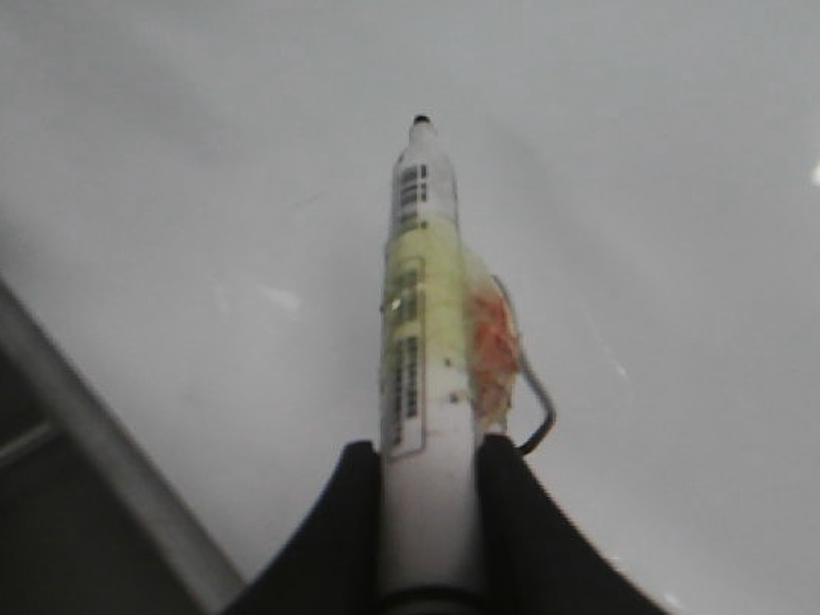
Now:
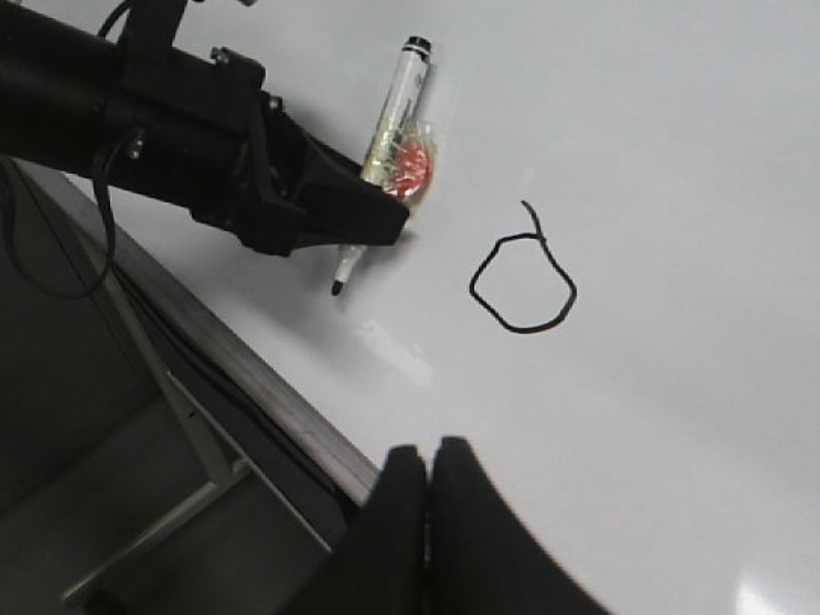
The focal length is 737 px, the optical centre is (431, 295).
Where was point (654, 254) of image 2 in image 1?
[657, 387]
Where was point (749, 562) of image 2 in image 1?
out of view
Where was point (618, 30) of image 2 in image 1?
[651, 72]
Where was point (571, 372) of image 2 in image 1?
hidden
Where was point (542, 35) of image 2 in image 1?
[548, 53]
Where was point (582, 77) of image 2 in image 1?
[593, 124]
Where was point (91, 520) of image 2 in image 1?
out of view
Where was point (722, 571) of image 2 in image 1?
out of view
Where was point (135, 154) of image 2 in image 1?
moved
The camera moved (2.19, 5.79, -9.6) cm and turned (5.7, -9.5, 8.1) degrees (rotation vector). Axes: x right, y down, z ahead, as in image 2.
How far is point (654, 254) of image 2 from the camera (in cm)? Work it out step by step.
Same point in image 1: (657, 387)
Lens distortion: small
With the camera's turn undone = (657, 387) rotated by (-5.7, 9.5, -8.1) degrees = (821, 427)
Parallax in y = 427 − 254 = 173 px
Pixels from centre = 427 − 295 = 132 px
Depth = (focal length × move down − pixels from centre × move ahead) / parallax = (737 × 5.79 − 132 × (-9.6)) / 173 = (4267.23 − (-1267.2)) / 173 = 5534.43 / 173 = 32.0 cm
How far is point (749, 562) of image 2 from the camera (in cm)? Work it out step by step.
Same point in image 1: out of view, so can't triangulate
Estimated depth ≈ 28.3 cm
